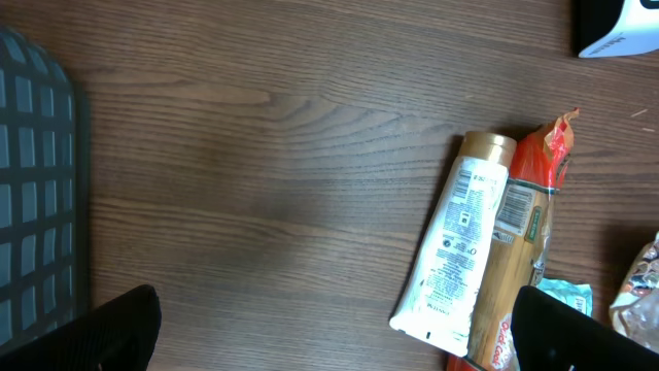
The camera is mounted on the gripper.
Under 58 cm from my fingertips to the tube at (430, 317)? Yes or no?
yes

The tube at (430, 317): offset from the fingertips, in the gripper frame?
Using the gripper's own axes, the move from the fingertips to the tube at (430, 317) is 9.9 cm to the right, 18.9 cm down and 16.8 cm forward.

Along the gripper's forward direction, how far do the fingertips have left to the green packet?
Estimated 19.9 cm.

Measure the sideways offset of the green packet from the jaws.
Roughly 26.1 cm to the right for the green packet.

